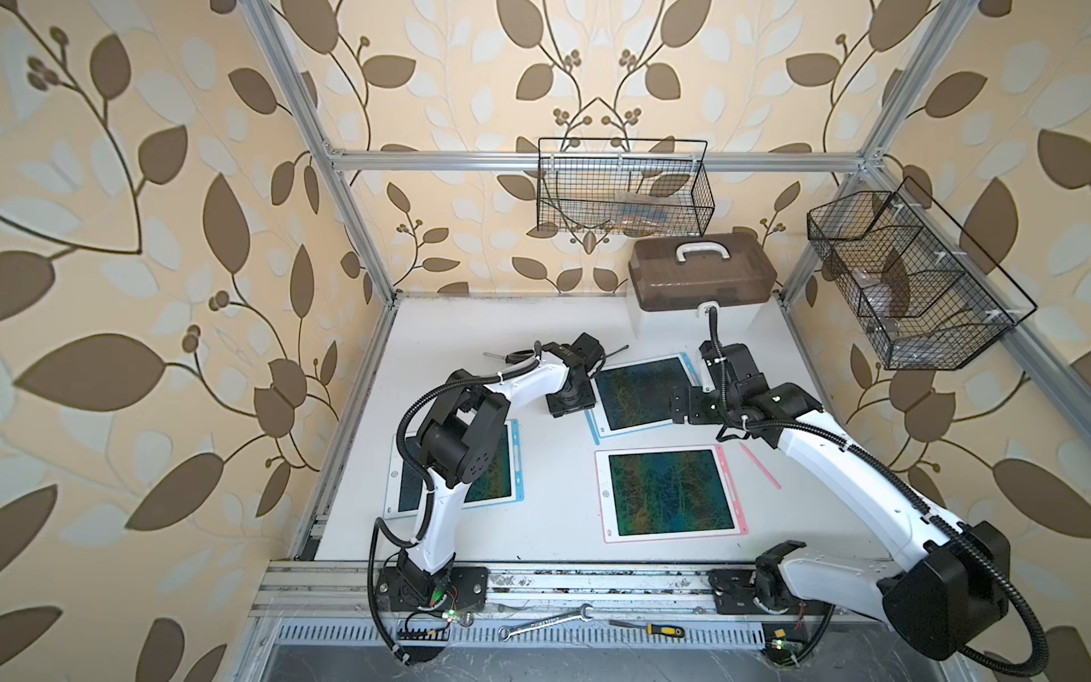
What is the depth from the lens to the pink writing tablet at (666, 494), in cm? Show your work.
Actual size ≈ 29.1 cm
Edge pixels: (597, 497), (736, 490)
Size in pixels = sqrt((736 - 597)^2 + (497 - 490)^2) = 139 px
Focal length ≈ 420 px
Depth = focal length * actual size / size in pixels = 420 * 29.1 / 139 = 87.9 cm
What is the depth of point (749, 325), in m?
1.110
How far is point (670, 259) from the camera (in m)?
1.018
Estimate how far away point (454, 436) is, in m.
0.549
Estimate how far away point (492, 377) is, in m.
0.580
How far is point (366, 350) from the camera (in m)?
1.172
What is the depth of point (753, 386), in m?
0.615
